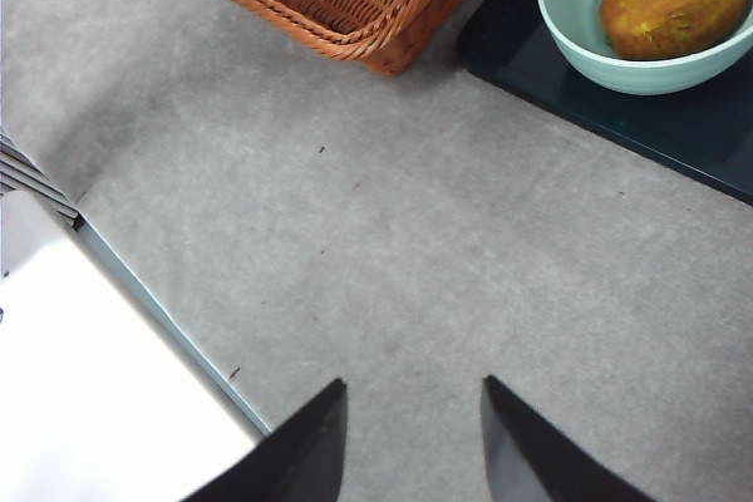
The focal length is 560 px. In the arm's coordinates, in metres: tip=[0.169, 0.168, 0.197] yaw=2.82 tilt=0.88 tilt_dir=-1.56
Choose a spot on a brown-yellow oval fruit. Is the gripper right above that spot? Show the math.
Brown-yellow oval fruit: at (675, 8)
Where the gripper would land: (546, 473)
Gap right in the picture ≈ 0.094 m
Gap up in the picture ≈ 0.218 m
Picture right, in the arm's axes = (cos(yaw), sin(yaw)) = (cos(2.82), sin(2.82)) = (-0.949, 0.316)
Picture up, in the arm's axes = (-sin(yaw), cos(yaw)) = (-0.316, -0.949)
Move = gap right * picture right + gap up * picture up = 0.094 * (-0.949, 0.316) + 0.218 * (-0.316, -0.949) = (-0.158, -0.177) m
Goal = tip + move = (0.169, 0.168) + (-0.158, -0.177) = (0.011, -0.009) m
Length of the move = sqrt((-0.158)^2 + (-0.177)^2) = 0.237 m
Lined up (within 0.02 m)? 0.237 >= 0.02, so no
